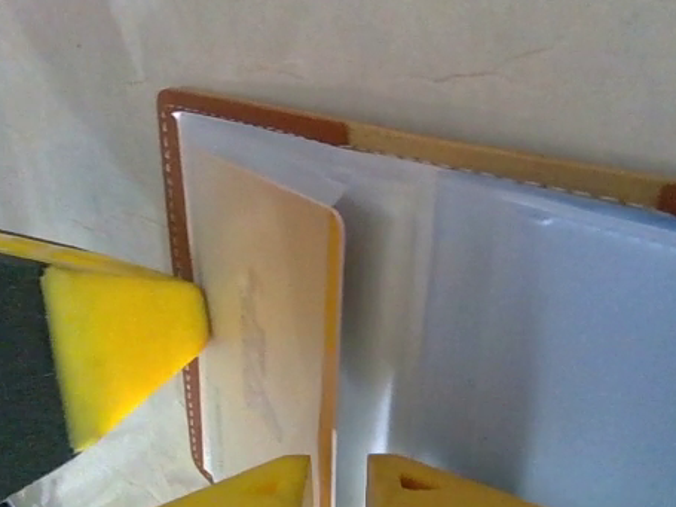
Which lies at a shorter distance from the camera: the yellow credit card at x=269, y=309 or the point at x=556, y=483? The point at x=556, y=483.
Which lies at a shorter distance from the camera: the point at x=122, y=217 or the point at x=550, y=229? The point at x=550, y=229.
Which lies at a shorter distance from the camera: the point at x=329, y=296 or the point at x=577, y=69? The point at x=577, y=69.
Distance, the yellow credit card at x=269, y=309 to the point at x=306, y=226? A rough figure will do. 1 in.
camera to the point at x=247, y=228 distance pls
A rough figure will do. 5 in.
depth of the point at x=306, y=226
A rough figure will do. 4 in.
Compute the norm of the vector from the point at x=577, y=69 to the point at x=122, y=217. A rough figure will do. 5 in.
